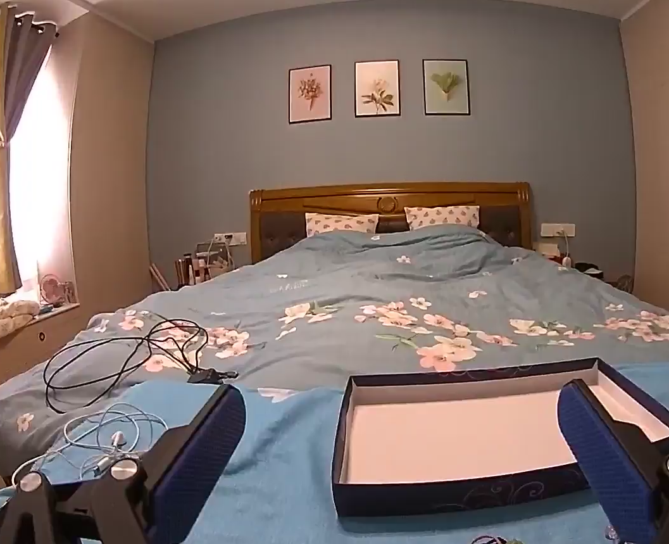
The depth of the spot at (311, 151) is 2.47 m.
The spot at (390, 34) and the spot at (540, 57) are 1.04 m apart.
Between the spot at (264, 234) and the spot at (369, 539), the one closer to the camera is the spot at (369, 539).
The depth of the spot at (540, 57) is 2.07 m.
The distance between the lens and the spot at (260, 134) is 2.52 m.
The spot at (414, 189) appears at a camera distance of 2.31 m.
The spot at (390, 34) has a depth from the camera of 2.25 m.
